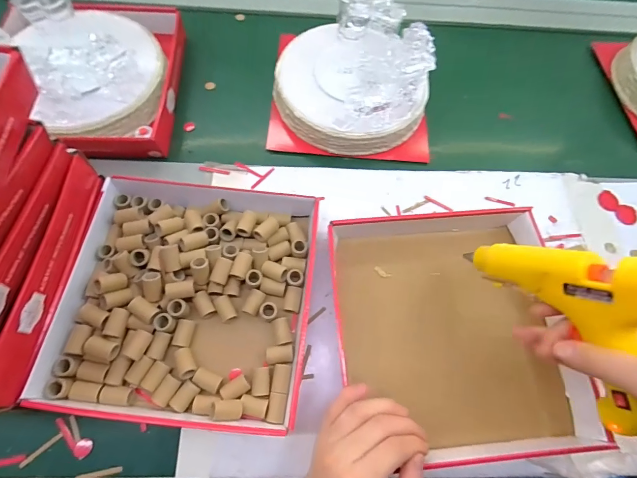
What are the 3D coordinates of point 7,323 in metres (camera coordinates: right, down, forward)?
(-0.251, 0.068, 0.279)

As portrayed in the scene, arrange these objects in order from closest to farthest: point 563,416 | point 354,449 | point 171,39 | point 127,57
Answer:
1. point 354,449
2. point 563,416
3. point 127,57
4. point 171,39

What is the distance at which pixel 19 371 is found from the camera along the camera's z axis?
0.292 metres

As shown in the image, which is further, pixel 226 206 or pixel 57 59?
pixel 57 59

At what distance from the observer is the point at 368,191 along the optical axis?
17.56 inches

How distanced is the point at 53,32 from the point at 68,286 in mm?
301

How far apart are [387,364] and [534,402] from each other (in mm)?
148

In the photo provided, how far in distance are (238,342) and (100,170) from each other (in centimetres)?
24.1

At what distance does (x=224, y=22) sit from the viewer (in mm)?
542

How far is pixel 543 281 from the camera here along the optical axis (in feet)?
0.947

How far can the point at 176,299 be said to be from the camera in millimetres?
345

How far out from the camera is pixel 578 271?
0.265m

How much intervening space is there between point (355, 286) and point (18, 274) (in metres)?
0.311

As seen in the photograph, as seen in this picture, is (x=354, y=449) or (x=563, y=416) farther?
(x=563, y=416)

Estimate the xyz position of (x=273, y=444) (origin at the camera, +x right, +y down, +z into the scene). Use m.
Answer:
(-0.042, 0.193, 0.325)

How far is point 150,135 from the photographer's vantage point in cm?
42.0

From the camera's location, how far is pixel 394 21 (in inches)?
17.93

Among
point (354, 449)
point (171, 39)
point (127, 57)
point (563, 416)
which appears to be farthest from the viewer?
point (171, 39)

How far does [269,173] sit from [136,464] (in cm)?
33.2

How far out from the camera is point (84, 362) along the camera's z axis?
1.089 feet

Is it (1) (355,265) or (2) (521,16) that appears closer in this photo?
(1) (355,265)

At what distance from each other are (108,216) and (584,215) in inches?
22.66

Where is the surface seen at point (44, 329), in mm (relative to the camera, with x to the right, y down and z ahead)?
(-251, 83, 316)
